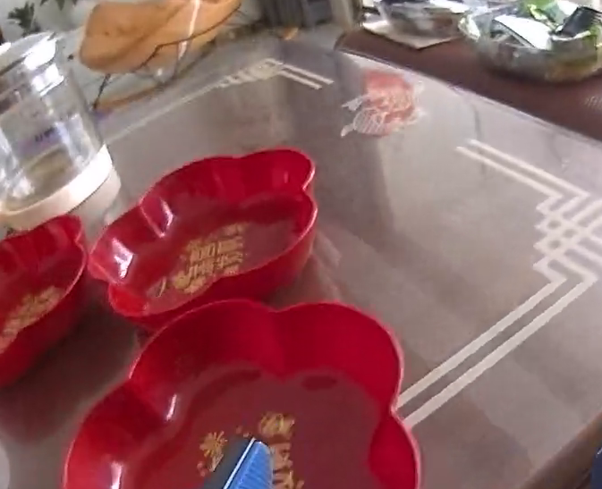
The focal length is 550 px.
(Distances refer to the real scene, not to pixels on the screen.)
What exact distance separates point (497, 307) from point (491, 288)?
0.053ft

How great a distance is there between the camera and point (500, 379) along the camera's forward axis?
10.17 inches

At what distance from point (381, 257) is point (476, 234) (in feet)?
0.210

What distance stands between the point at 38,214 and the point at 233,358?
0.363 m

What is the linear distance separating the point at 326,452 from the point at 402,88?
1.364ft

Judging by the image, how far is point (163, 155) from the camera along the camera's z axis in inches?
23.54

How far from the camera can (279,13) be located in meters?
2.637

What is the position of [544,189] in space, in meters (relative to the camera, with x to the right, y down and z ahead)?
(0.171, -0.042, 0.366)

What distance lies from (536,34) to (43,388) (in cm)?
66.5

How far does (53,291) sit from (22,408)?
0.385 feet

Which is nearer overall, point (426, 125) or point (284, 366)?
point (284, 366)

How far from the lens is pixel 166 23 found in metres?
1.820

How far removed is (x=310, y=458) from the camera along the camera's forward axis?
249mm

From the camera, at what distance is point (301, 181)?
0.408 meters

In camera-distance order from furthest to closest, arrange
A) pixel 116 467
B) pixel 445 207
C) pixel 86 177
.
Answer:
pixel 86 177 > pixel 445 207 > pixel 116 467

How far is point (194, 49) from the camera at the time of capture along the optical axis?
2.019 metres

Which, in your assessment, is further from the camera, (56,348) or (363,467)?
(56,348)

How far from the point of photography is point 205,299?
1.043 ft

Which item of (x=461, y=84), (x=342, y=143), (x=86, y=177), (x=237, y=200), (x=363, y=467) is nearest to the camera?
(x=363, y=467)

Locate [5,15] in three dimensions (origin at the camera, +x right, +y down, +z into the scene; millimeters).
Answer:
(-1610, -1206, 2434)

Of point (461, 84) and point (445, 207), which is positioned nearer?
point (445, 207)

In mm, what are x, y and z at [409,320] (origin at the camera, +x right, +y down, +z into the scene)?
(61, 43, 309)

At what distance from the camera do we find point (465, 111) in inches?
19.08
